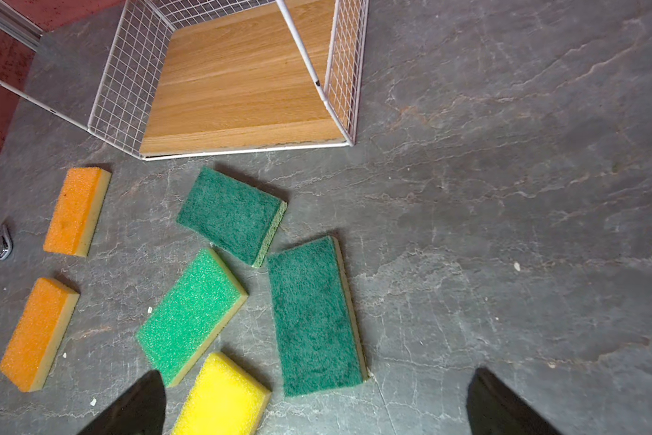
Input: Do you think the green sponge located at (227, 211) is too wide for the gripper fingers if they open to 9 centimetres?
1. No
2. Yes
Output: 1
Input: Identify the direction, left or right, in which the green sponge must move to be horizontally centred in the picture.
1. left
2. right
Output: 2
